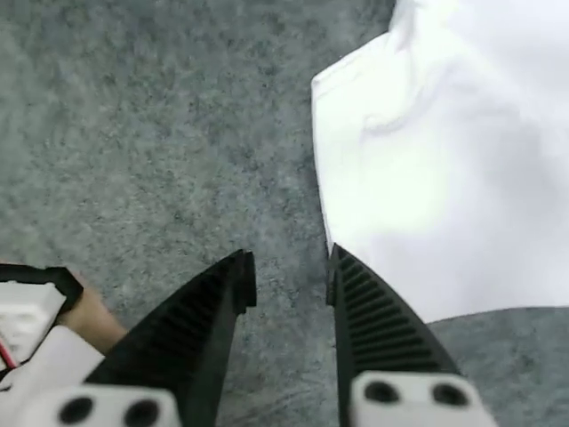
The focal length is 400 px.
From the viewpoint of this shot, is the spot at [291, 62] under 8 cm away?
no
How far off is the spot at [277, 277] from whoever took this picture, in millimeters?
172 mm
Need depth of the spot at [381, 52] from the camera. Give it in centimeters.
13 cm
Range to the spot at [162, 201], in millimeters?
157 mm
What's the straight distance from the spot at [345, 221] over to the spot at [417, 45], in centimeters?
7 cm
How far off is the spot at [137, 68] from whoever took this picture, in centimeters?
14 cm
